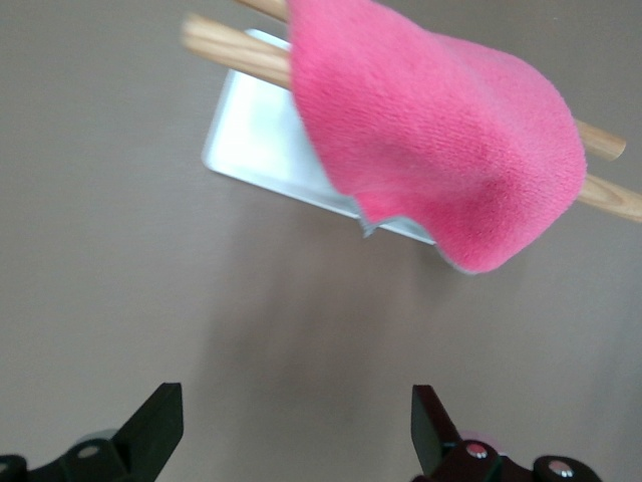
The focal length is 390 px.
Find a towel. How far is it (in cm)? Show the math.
Location: (433, 128)
Edge pixels: (292, 71), (572, 202)
Size in the image = √((572 − 292)² + (202 − 71)²) = 309 px
Actual size ≈ 12.1 cm
Distance = focal length × actual size / size in the image = 390 × 12.1 / 309 = 15.3 cm
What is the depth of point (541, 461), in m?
0.10
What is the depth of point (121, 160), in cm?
27.4
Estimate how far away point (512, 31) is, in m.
0.32
